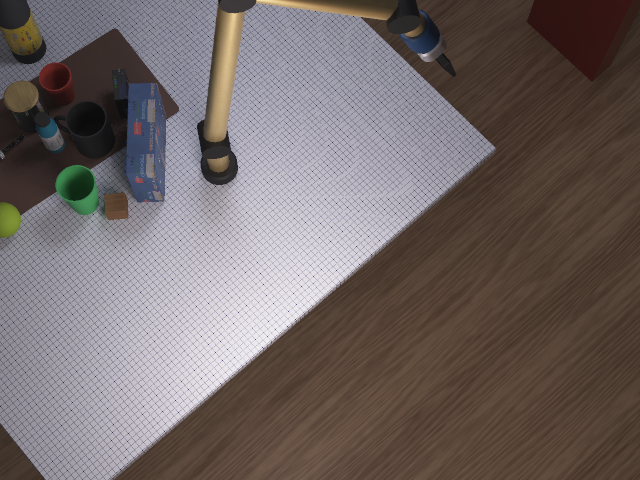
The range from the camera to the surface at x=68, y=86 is 2.39 metres.
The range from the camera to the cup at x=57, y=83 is 2.45 metres.
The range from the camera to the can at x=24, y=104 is 2.34 metres.
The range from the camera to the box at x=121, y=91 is 2.37 metres.
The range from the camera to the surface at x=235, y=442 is 3.05 metres.
